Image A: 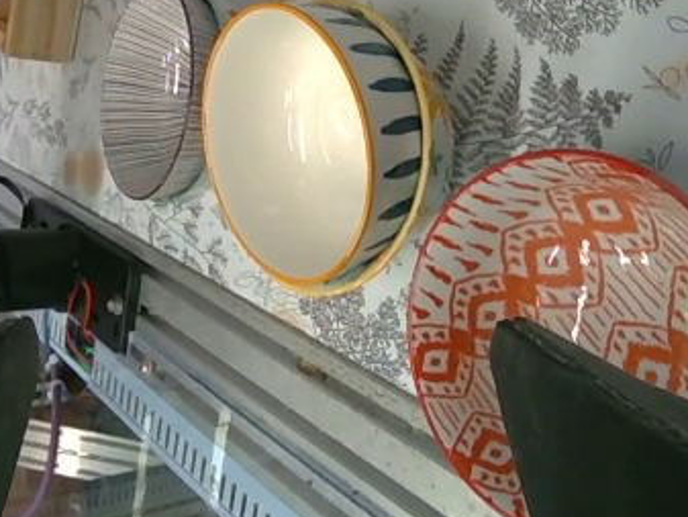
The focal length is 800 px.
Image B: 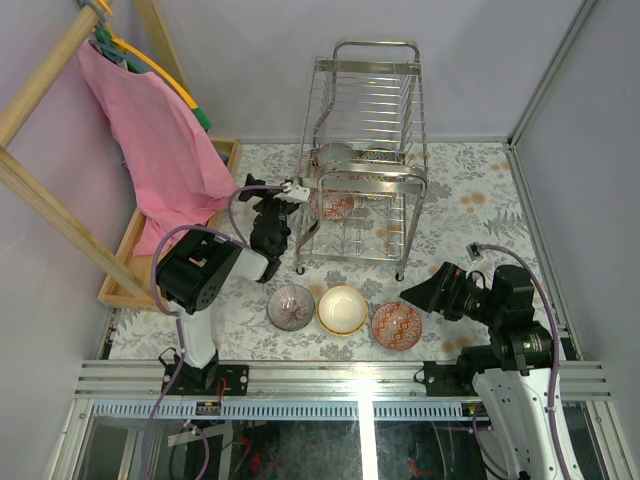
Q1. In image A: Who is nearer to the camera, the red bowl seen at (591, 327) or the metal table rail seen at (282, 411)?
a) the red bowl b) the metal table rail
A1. a

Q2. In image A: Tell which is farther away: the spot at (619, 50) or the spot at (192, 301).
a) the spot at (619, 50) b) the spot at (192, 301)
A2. b

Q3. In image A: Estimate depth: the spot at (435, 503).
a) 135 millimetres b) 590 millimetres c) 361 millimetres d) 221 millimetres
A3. c

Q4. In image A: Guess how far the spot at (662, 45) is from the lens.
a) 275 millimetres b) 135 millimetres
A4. a

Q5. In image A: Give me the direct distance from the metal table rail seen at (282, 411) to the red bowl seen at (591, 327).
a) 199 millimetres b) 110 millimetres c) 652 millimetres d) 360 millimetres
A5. a

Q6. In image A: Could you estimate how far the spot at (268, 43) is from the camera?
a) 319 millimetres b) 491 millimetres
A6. a

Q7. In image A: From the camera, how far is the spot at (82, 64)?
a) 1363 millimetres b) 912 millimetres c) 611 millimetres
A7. c

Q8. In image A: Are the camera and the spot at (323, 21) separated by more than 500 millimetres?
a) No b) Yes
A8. a

